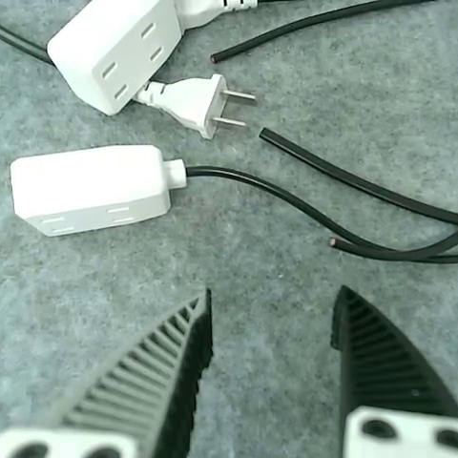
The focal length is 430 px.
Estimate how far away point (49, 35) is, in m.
0.195
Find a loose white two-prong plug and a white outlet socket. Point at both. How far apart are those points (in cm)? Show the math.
Loose white two-prong plug: at (196, 99), depth ≈ 17.4 cm
White outlet socket: at (87, 190), depth ≈ 14.6 cm
Gap across the image ≈ 5.1 cm
Depth gap = 17.4 - 14.6 = 2.8 cm
Distance = √(gap across the image² + depth gap²) = √(5.1² + 2.8²) = 5.8 cm
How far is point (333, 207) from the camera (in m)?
0.178
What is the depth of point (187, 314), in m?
0.114
